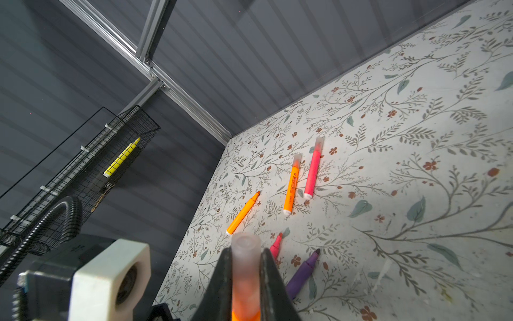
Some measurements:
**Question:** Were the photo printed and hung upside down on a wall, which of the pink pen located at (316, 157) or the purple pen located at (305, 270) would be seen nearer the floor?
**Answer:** The pink pen

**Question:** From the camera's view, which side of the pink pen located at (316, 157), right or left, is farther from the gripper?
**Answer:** Right

